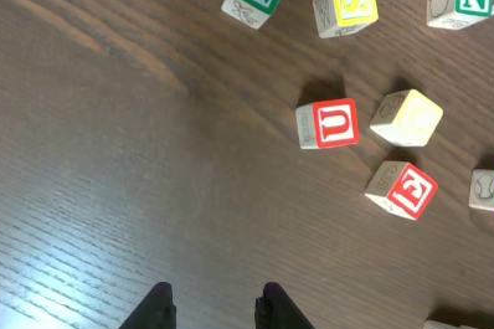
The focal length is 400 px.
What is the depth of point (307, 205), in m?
0.295
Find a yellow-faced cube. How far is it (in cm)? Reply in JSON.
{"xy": [410, 114], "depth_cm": 27.2}
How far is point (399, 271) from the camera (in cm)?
30.9
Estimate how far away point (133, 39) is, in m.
0.272
